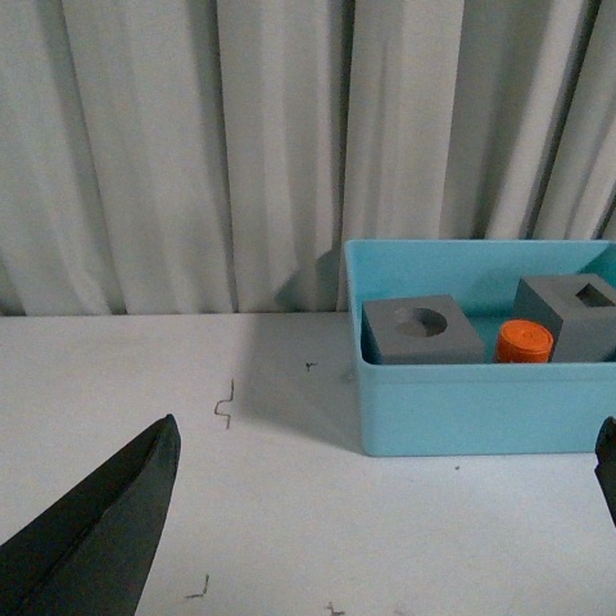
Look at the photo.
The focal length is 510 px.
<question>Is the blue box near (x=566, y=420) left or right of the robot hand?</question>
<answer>right</answer>
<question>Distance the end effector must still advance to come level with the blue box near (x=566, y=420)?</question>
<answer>239 millimeters</answer>
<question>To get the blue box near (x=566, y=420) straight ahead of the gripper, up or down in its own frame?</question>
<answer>down</answer>
